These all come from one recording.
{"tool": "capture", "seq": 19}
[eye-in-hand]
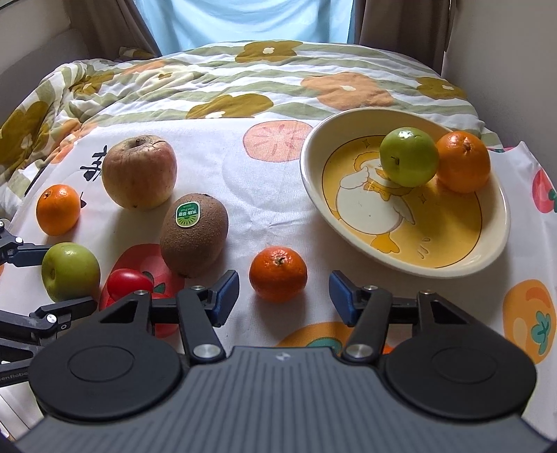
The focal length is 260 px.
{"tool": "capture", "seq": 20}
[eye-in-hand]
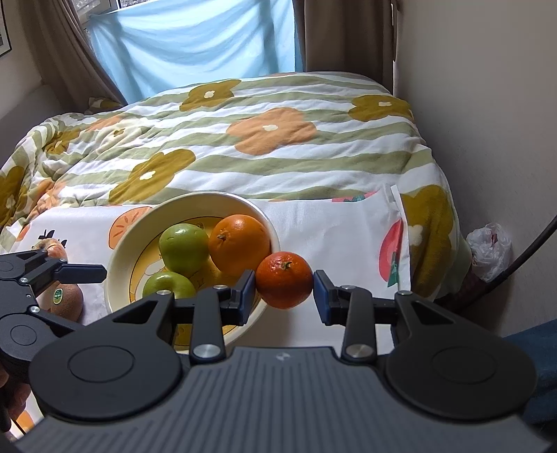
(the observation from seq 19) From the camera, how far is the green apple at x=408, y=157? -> 191 millimetres.
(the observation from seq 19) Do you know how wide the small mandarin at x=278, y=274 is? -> 36 millimetres.
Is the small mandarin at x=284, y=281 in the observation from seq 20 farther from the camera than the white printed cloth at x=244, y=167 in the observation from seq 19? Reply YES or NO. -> NO.
